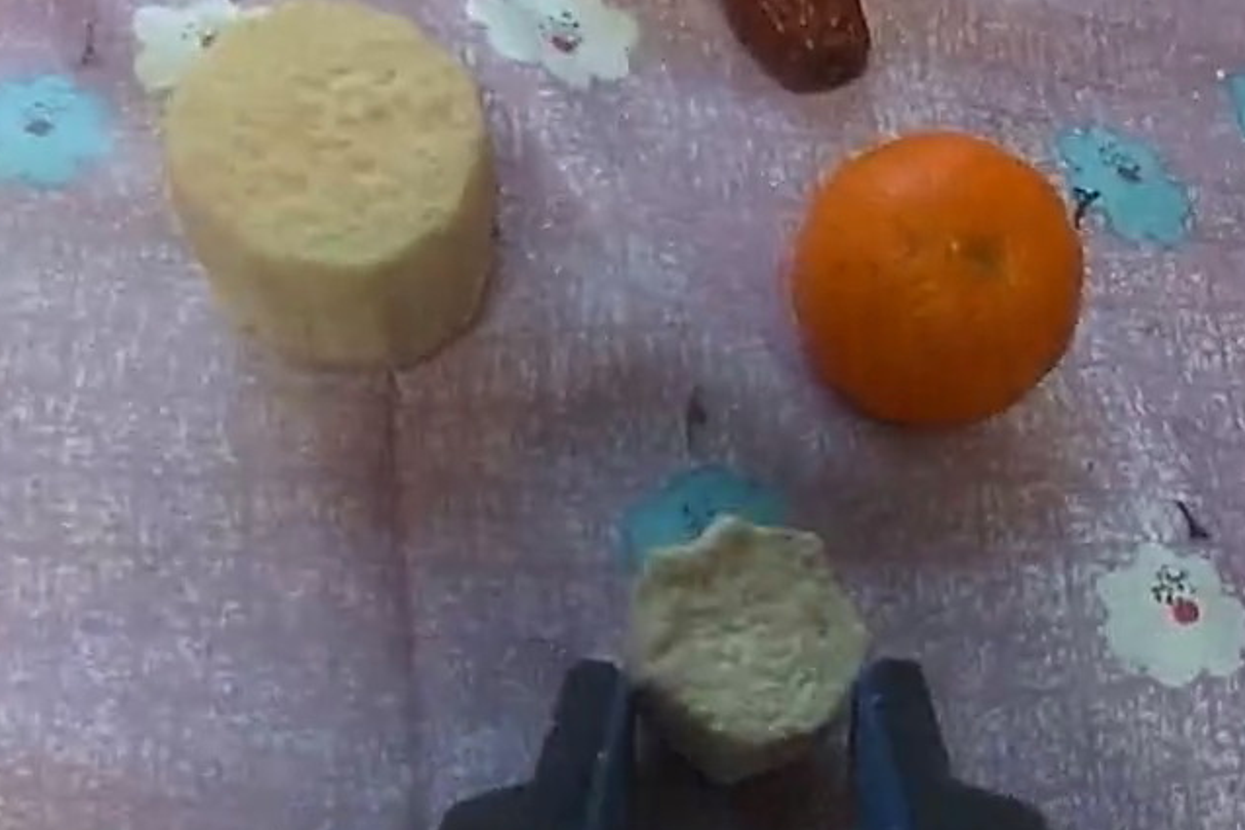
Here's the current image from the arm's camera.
**Camera's view: is leftward or rightward the way to push the small orange at x=931, y=272 so it ends up touching the large beige cylinder at x=324, y=139?**
Leftward

**Using the usual image convention with the origin at the top-left corner, which has a greater row index: the small orange at x=931, y=272 or the large beige cylinder at x=324, y=139?**
The small orange

**Trimming the picture strip by strip from its bottom, does the small orange at x=931, y=272 survive longer than the large beige cylinder at x=324, y=139?**
No

**To line the small orange at x=931, y=272 up horizontally with the large beige cylinder at x=324, y=139 in the image, which way should it slide, left or right?**
Left

